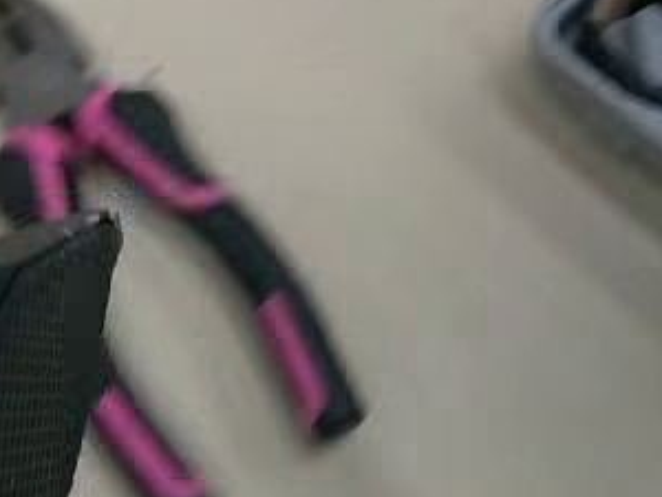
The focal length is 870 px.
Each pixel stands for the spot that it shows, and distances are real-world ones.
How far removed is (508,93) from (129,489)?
133 millimetres

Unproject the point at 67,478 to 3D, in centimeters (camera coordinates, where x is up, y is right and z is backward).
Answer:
(-2.3, -2.7, -9.0)

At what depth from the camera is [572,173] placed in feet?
0.705

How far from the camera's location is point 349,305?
0.668ft

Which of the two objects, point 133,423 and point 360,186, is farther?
point 360,186

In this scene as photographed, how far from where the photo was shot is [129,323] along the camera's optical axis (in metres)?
0.203

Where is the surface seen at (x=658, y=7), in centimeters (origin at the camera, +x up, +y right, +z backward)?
(6.4, 8.7, -22.4)

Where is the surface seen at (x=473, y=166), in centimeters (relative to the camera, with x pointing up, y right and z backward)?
(2.1, 3.5, -21.7)

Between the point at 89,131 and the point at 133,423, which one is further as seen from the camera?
the point at 89,131

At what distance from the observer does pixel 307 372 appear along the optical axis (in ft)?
0.621

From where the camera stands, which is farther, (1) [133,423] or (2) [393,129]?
(2) [393,129]

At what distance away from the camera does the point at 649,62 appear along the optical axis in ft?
0.716

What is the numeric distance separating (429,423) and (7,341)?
133mm

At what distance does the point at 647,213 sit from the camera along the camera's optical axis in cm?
21.0

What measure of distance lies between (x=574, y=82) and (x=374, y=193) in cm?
5.8

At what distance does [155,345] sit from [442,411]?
6.6 cm

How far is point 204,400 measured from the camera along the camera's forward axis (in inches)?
7.69

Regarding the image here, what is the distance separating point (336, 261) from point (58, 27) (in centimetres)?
9.7

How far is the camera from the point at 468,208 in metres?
0.212

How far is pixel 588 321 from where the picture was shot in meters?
0.200

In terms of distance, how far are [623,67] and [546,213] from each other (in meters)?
0.043
